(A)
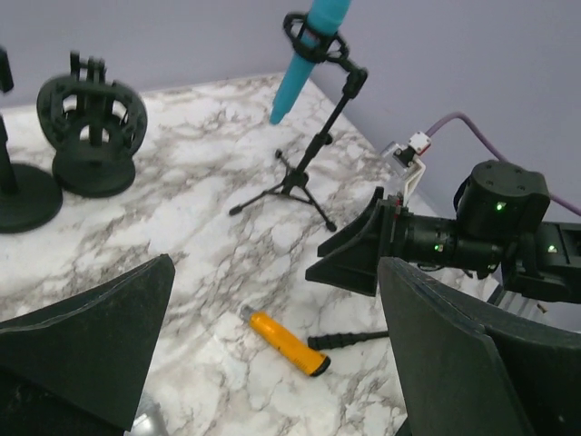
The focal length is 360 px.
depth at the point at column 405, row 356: 11.8 centimeters.
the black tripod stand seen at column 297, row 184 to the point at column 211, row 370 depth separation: 16.5 centimeters.
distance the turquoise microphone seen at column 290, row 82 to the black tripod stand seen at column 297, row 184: 16.7 centimeters.
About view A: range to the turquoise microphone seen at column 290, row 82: 52.6 centimeters.
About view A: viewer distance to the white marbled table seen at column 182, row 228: 54.0 centimeters.
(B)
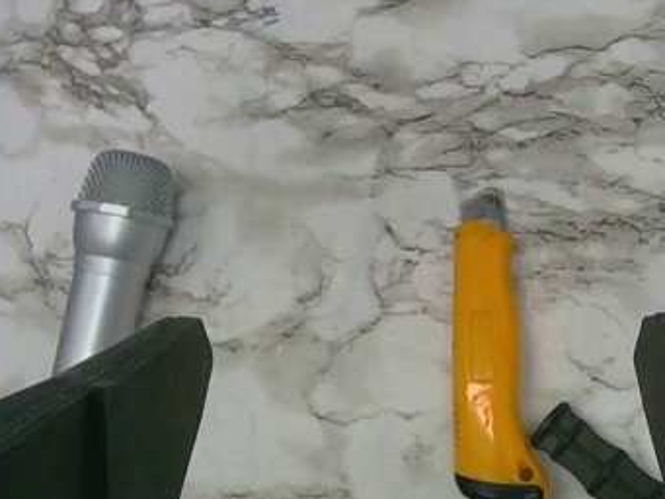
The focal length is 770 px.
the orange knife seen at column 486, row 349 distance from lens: 32.3 centimeters.
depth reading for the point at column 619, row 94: 34.3 centimeters.
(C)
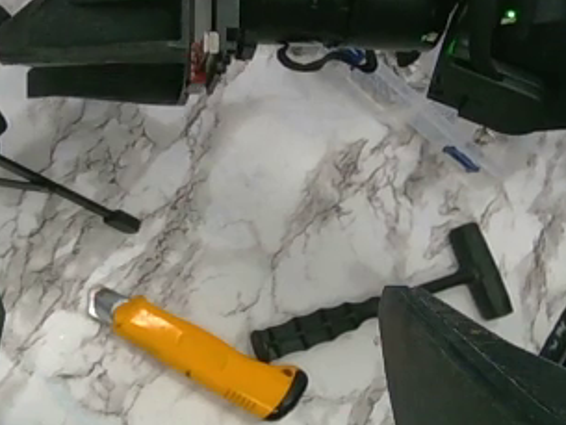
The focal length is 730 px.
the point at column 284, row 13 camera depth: 33.6 centimeters.
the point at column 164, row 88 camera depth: 37.2 centimeters.
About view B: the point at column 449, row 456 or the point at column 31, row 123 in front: The point at column 449, row 456.
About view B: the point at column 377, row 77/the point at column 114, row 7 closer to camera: The point at column 377, row 77.
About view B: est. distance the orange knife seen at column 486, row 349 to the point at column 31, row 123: 32.2 centimeters.
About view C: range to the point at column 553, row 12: 32.8 centimeters.
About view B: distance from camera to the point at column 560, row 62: 35.9 centimeters.
